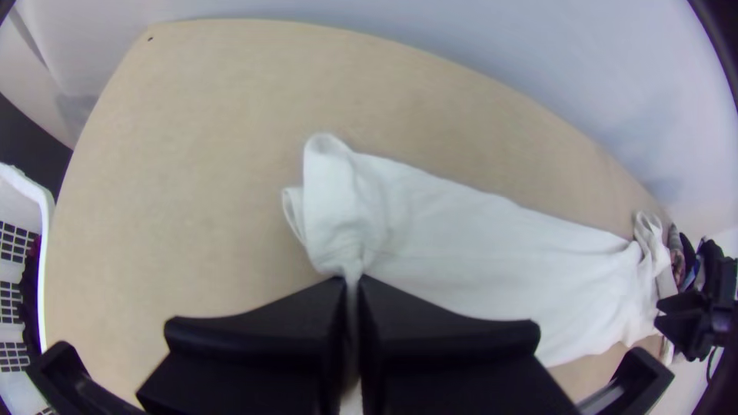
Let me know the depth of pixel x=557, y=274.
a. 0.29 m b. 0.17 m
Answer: b. 0.17 m
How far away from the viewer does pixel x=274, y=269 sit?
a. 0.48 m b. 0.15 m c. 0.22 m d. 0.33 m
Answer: b. 0.15 m
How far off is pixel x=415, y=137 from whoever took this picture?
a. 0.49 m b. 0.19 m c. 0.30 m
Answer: b. 0.19 m
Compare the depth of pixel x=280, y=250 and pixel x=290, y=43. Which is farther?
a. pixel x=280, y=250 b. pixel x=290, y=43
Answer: b. pixel x=290, y=43
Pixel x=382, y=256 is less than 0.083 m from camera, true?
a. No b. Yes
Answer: a. No
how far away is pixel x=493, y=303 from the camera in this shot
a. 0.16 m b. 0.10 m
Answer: a. 0.16 m
